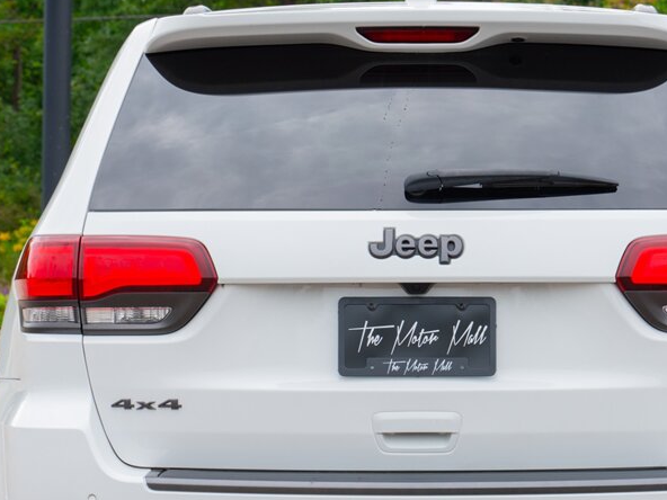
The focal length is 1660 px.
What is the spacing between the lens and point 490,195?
3.62m

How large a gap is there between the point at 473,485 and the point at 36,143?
4569 cm

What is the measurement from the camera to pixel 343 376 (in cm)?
356

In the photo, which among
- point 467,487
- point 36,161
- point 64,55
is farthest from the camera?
point 36,161

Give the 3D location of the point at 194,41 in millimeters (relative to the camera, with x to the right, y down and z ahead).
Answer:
(-324, -488, 3935)

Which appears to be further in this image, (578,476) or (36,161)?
(36,161)

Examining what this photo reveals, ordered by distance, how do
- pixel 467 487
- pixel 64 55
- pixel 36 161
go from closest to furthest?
1. pixel 467 487
2. pixel 64 55
3. pixel 36 161

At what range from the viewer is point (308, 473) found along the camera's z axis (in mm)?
3539

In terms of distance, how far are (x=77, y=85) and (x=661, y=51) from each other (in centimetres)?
4347

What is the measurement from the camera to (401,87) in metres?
3.83

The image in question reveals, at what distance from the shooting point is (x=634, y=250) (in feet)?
11.7

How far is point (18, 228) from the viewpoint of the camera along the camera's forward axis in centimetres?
4194

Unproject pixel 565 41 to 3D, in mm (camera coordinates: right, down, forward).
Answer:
(535, -483, 3837)

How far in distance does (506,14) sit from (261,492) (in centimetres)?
122

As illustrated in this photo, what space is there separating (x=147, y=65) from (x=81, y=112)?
4107 cm

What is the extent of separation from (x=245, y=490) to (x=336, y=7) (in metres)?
1.14

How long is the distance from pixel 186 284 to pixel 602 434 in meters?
0.95

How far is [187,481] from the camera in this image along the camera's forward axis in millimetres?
3542

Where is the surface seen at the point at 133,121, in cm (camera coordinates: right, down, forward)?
(-46, -30, 389)

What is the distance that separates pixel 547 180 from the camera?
143 inches

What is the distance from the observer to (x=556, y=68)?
3.85m

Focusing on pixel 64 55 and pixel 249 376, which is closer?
pixel 249 376

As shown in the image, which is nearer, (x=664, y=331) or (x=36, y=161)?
(x=664, y=331)
